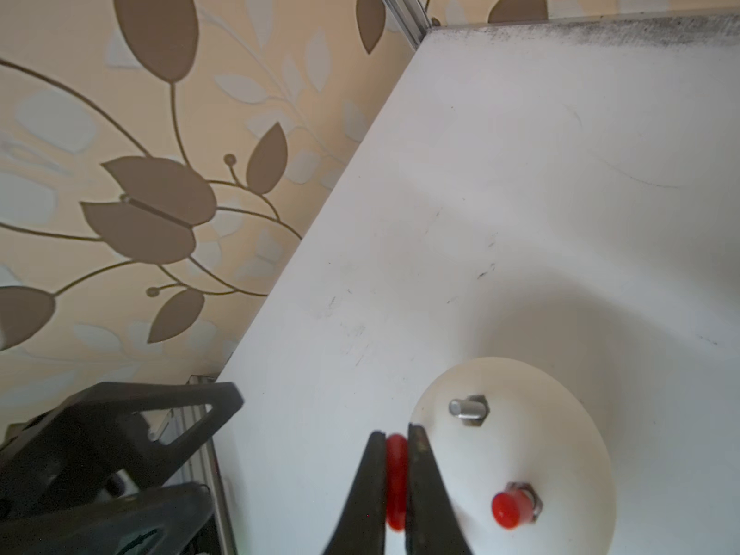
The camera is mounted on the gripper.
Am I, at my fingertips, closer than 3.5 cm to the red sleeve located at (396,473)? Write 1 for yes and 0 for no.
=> 1
